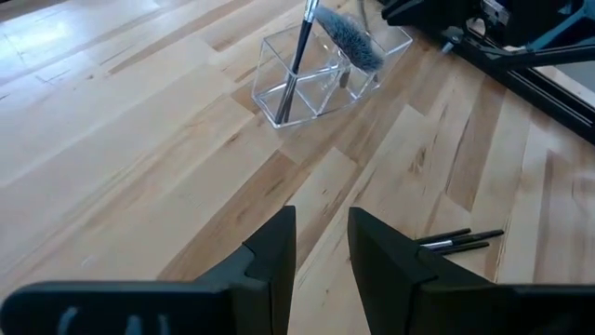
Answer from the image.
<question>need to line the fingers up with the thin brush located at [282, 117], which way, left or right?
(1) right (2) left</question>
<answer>2</answer>
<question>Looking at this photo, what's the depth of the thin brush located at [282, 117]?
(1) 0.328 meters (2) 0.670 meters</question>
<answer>1</answer>
